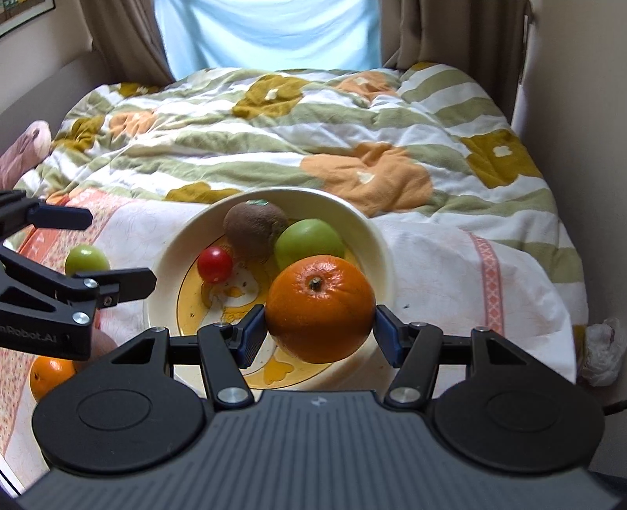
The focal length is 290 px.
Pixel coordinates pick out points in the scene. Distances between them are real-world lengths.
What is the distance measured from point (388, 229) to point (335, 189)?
30.9cm

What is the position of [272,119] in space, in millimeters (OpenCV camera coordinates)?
(-123, -340, 764)

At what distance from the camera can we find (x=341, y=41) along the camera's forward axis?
1132 mm

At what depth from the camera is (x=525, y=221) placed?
0.433 meters

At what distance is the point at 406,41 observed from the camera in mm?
842

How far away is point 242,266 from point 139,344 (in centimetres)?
17.8

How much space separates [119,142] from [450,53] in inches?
49.70

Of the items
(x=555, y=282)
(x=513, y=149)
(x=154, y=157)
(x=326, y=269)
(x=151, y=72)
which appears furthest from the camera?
(x=151, y=72)

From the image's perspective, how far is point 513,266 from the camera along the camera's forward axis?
222mm

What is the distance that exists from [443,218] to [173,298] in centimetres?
46.9

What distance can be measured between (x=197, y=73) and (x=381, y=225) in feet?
4.246

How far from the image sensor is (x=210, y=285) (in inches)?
9.60

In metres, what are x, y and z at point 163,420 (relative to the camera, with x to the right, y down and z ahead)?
(-0.030, 0.035, 0.044)

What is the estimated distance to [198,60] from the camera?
1.284 metres

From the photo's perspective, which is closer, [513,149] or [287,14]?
[513,149]

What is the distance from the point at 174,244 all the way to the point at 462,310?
0.838ft

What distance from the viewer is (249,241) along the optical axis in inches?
9.43

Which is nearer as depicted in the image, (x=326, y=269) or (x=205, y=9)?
(x=326, y=269)

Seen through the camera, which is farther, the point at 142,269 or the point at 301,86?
the point at 301,86

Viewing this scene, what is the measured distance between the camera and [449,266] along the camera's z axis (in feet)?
0.791

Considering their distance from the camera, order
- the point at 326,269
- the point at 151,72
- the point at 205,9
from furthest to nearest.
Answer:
the point at 151,72
the point at 205,9
the point at 326,269

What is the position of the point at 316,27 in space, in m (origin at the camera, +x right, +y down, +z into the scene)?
(-0.003, -0.996, 1.097)

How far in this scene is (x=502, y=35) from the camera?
764 millimetres
